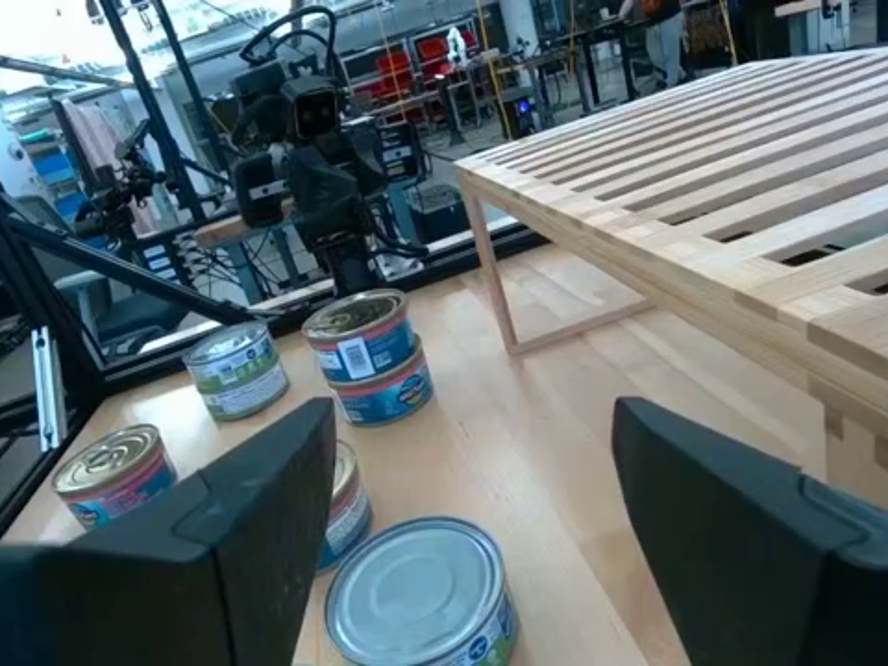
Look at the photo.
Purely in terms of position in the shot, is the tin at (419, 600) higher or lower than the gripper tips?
lower
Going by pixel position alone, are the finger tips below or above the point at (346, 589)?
above
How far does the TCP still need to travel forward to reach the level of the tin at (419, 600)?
10.1 cm
